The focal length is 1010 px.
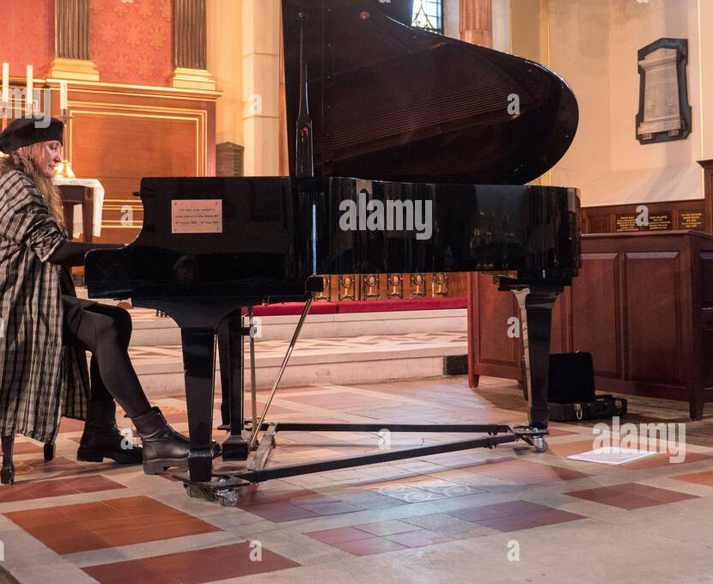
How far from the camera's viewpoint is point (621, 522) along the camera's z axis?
2.69 m

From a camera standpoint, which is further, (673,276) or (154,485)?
(673,276)

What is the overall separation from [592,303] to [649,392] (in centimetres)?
55

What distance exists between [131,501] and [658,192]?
979cm

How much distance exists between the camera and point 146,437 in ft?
11.1

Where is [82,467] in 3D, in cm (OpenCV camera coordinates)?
(-98, 63, 366)

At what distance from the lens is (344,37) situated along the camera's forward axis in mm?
3240

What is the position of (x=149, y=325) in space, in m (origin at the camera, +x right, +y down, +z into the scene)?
(-1.37, 0.22, 6.75)

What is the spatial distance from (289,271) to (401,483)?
0.91 m

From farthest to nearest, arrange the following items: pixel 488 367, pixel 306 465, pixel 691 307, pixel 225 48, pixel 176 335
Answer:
pixel 225 48 > pixel 176 335 > pixel 488 367 > pixel 691 307 > pixel 306 465

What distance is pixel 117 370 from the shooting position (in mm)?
3292

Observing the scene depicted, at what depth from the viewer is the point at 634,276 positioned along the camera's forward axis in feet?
15.7

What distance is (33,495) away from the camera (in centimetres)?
321

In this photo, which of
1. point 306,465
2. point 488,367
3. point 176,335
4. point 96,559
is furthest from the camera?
point 176,335

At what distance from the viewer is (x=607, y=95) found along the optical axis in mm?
12584

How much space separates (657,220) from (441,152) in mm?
8680

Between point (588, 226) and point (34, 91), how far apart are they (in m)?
6.76

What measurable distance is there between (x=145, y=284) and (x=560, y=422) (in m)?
2.37

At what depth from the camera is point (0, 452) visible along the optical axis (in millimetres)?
3974

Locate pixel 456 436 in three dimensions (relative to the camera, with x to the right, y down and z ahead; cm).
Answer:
(41, 59, 410)

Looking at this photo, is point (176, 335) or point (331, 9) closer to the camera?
point (331, 9)

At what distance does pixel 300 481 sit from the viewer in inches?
135

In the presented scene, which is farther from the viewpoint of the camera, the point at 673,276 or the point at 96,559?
the point at 673,276
